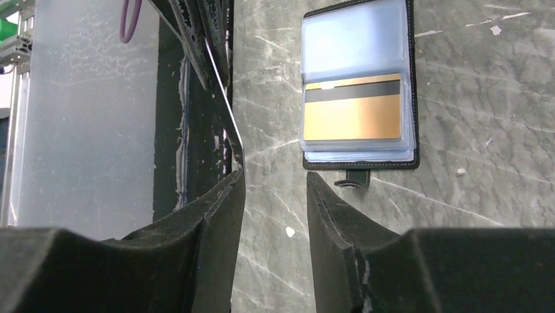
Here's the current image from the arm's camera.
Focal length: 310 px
- Should the jaws be shifted right to match up with the gold-tan card? Yes or no?
- Yes
- Moving forward 20 centimetres along where it's aimed, does the hand stay short of the gold-tan card? Yes or no?
- No
